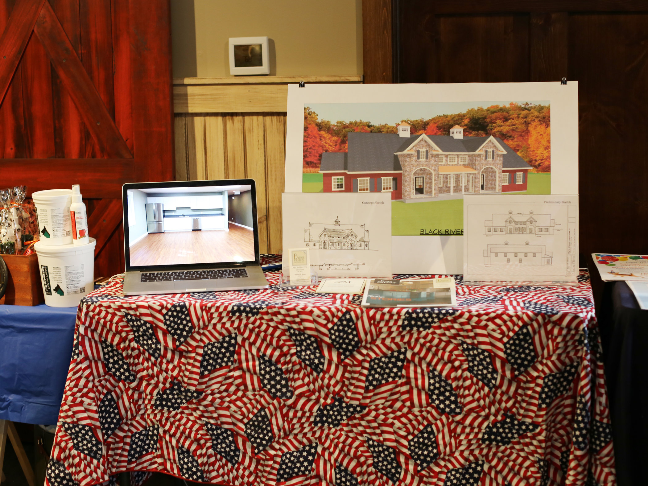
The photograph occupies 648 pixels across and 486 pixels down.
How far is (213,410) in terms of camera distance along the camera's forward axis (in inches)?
62.5

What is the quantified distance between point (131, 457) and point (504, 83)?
1.61m

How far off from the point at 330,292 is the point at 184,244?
54 centimetres

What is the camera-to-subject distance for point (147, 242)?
1850 mm

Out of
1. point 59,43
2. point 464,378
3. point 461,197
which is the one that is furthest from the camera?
point 59,43

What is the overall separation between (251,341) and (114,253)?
3.20ft

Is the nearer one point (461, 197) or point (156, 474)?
point (461, 197)

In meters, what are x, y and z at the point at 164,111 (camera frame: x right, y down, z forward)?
(-0.60, -0.49, 2.12)

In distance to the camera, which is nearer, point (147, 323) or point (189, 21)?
point (147, 323)

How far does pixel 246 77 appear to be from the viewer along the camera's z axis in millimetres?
2139

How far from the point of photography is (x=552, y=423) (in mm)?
1456

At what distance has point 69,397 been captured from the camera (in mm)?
1548

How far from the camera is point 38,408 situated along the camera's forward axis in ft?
5.78

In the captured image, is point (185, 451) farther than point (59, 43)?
No

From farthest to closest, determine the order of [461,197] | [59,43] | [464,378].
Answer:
[59,43] → [461,197] → [464,378]

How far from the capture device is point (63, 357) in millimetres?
1733

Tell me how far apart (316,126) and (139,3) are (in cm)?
83

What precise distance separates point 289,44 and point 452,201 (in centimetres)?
87

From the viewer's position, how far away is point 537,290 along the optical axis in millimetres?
1634

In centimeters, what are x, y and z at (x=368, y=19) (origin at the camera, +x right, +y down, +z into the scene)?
(16, -80, 205)

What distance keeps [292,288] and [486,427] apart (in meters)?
0.66

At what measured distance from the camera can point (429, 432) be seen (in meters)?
1.49

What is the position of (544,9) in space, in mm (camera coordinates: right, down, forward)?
(786, -834, 2043)
